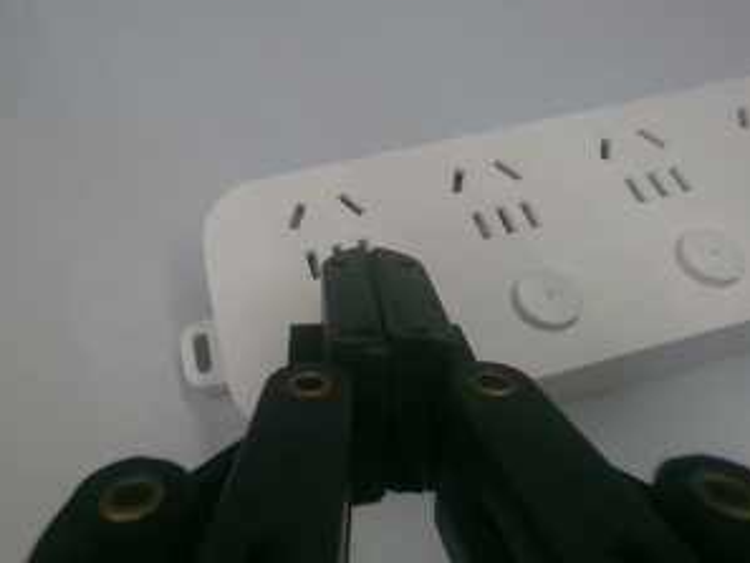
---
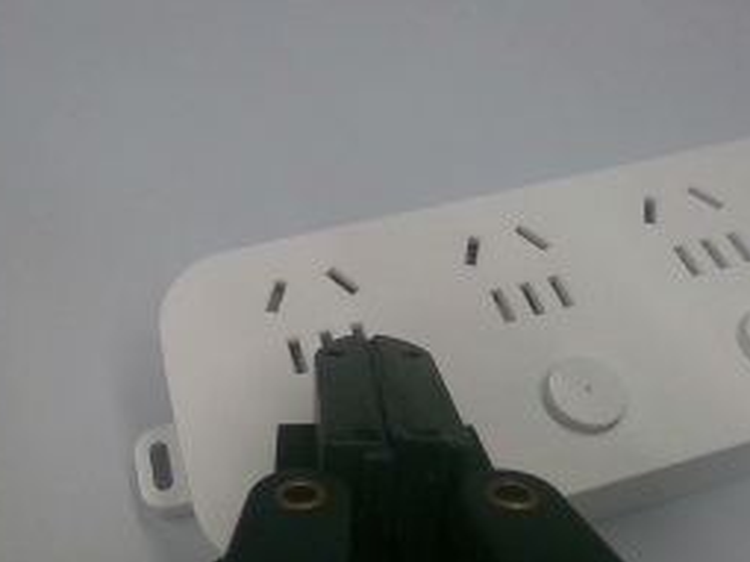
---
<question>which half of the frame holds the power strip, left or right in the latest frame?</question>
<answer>right</answer>
